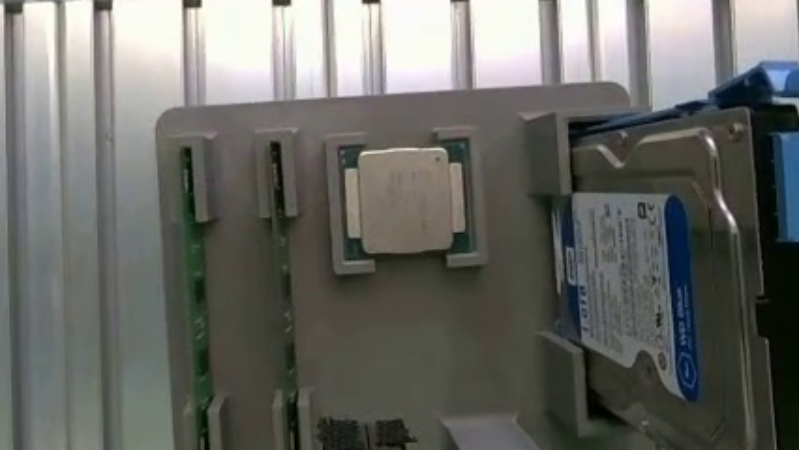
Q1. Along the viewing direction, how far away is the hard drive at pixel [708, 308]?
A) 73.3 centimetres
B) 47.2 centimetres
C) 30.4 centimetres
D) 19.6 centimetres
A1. D)

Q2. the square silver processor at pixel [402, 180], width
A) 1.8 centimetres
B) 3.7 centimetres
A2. B)

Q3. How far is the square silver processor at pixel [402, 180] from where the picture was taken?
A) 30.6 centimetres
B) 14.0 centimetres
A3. A)

